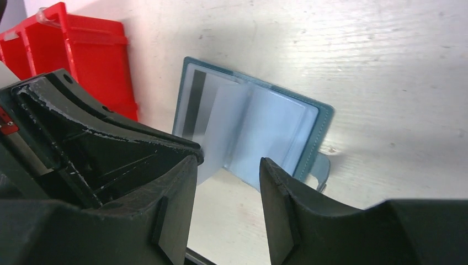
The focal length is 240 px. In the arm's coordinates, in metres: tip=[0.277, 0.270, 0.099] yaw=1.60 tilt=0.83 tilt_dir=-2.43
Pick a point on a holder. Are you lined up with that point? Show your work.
Holder: at (309, 143)
Going straight down, the gripper lands at: (284, 131)
Gap right in the picture: about 0.024 m
Gap up in the picture: about -0.008 m
Picture right, in the arm's axes = (cos(yaw), sin(yaw)) = (cos(1.60), sin(1.60)) = (-0.029, 1.000)
Picture up, in the arm's axes = (-sin(yaw), cos(yaw)) = (-1.000, -0.029)
Move = gap right * picture right + gap up * picture up = 0.024 * (-0.029, 1.000) + (-0.008) * (-1.000, -0.029) = (0.007, 0.024) m
Goal = tip + move = (0.277, 0.270) + (0.007, 0.024) = (0.284, 0.294) m
Length of the move = sqrt(0.007^2 + 0.024^2) = 0.025 m
Lined up (within 0.02 m)? 0.025 >= 0.02, so no
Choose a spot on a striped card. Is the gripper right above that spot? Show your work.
Striped card: at (194, 105)
Going straight down, the gripper lands at: (284, 131)
Gap right in the picture: about -0.104 m
Gap up in the picture: about 0.017 m
Picture right, in the arm's axes = (cos(yaw), sin(yaw)) = (cos(1.60), sin(1.60)) = (-0.029, 1.000)
Picture up, in the arm's axes = (-sin(yaw), cos(yaw)) = (-1.000, -0.029)
Move = gap right * picture right + gap up * picture up = -0.104 * (-0.029, 1.000) + 0.017 * (-1.000, -0.029) = (-0.014, -0.104) m
Goal = tip + move = (0.277, 0.270) + (-0.014, -0.104) = (0.263, 0.166) m
Length of the move = sqrt((-0.014)^2 + (-0.104)^2) = 0.105 m
Lined up (within 0.02 m)? 0.105 >= 0.02, so no
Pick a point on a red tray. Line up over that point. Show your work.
Red tray: at (88, 61)
Going straight down, the gripper lands at: (284, 131)
Gap right in the picture: about -0.223 m
Gap up in the picture: about 0.066 m
Picture right, in the arm's axes = (cos(yaw), sin(yaw)) = (cos(1.60), sin(1.60)) = (-0.029, 1.000)
Picture up, in the arm's axes = (-sin(yaw), cos(yaw)) = (-1.000, -0.029)
Move = gap right * picture right + gap up * picture up = -0.223 * (-0.029, 1.000) + 0.066 * (-1.000, -0.029) = (-0.060, -0.225) m
Goal = tip + move = (0.277, 0.270) + (-0.060, -0.225) = (0.217, 0.045) m
Length of the move = sqrt((-0.060)^2 + (-0.225)^2) = 0.233 m
Already lined up (within 0.02 m)? 0.233 >= 0.02, so no
